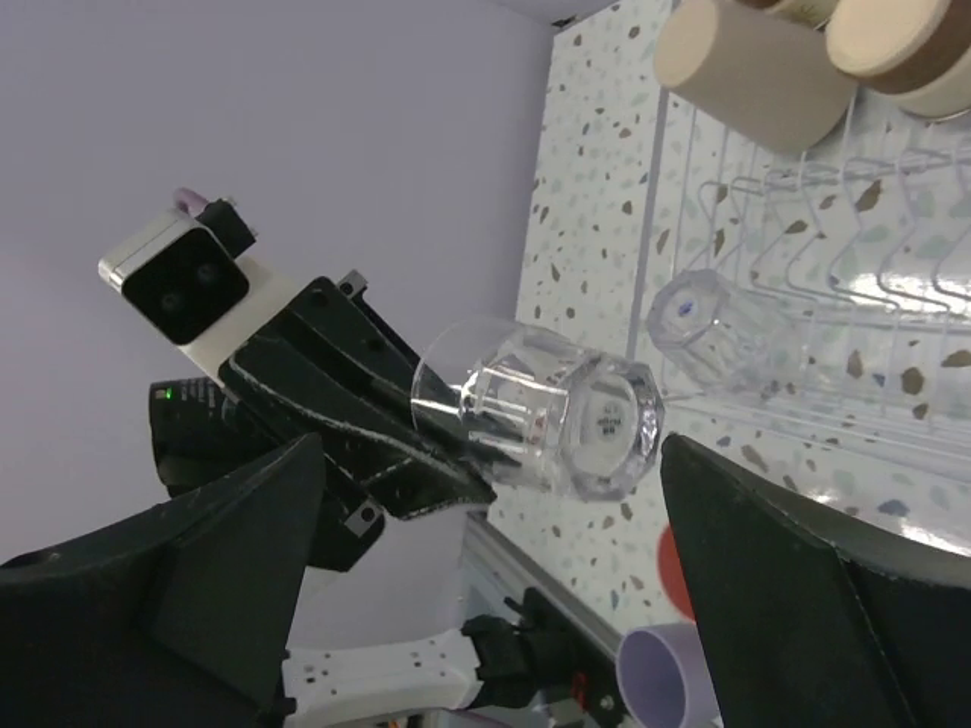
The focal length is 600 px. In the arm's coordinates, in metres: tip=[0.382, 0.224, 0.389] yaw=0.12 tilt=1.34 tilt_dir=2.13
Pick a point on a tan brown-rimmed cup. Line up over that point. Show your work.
Tan brown-rimmed cup: at (911, 46)
Spot straight below the gripper: right of the picture
Offset right in the picture ~ 0.001 m
Offset up in the picture ~ 0.223 m
Picture right, in the arm's axes = (cos(yaw), sin(yaw)) = (cos(0.12), sin(0.12)) = (0.993, 0.120)
Picture up, in the arm's axes = (-sin(yaw), cos(yaw)) = (-0.120, 0.993)
Move = offset right * picture right + offset up * picture up = 0.001 * (0.993, 0.120) + 0.223 * (-0.120, 0.993) = (-0.026, 0.222) m
Target = tip + move = (0.382, 0.224) + (-0.026, 0.222) = (0.356, 0.446) m
Distance to move = sqrt((-0.026)**2 + 0.222**2) = 0.224 m
Already lined up (within 0.02 m)? 0.224 >= 0.02, so no
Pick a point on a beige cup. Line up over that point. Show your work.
Beige cup: at (751, 69)
Spot straight below the gripper: right of the picture
Offset right in the picture ~ -0.085 m
Offset up in the picture ~ 0.264 m
Picture right, in the arm's axes = (cos(yaw), sin(yaw)) = (cos(0.12), sin(0.12)) = (0.993, 0.120)
Picture up, in the arm's axes = (-sin(yaw), cos(yaw)) = (-0.120, 0.993)
Move = offset right * picture right + offset up * picture up = -0.085 * (0.993, 0.120) + 0.264 * (-0.120, 0.993) = (-0.116, 0.252) m
Target = tip + move = (0.382, 0.224) + (-0.116, 0.252) = (0.266, 0.476) m
Distance to move = sqrt((-0.116)**2 + 0.252**2) = 0.277 m
Already lined up (within 0.02 m)? 0.277 >= 0.02, so no
